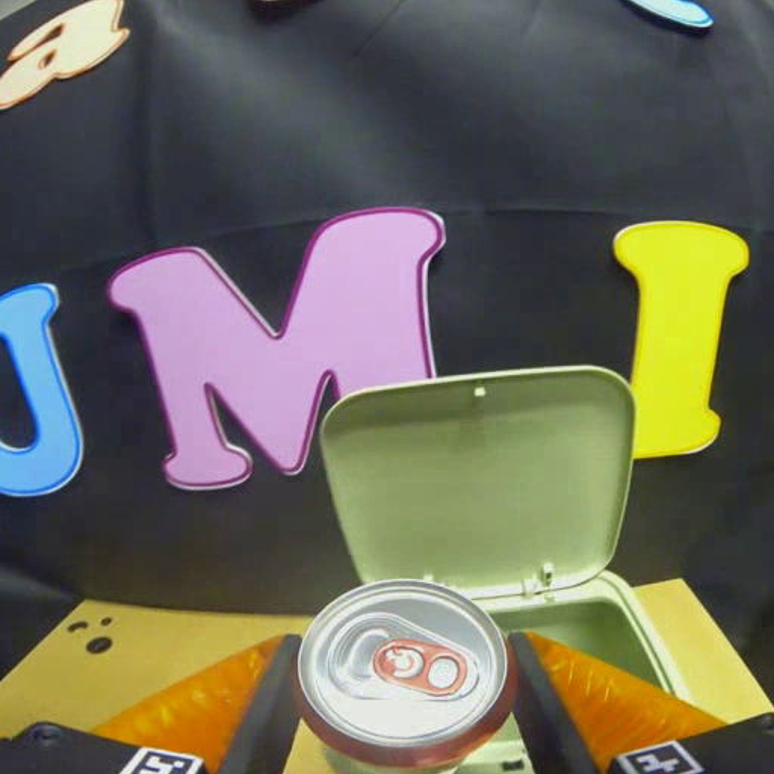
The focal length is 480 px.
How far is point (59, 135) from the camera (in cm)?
34.3
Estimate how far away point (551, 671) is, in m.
0.11
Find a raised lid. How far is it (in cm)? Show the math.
Location: (478, 475)
Opposite edges: (336, 503), (630, 476)
Span in the image = √((630 - 336)² + (503 - 476)²) = 295 px
Real span ≈ 19.3 cm
Depth = focal length · real span / span in the image = 480 · 19.3 / 295 = 31.4 cm
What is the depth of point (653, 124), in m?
0.33
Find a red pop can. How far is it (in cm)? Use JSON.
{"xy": [407, 664], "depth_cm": 12.0}
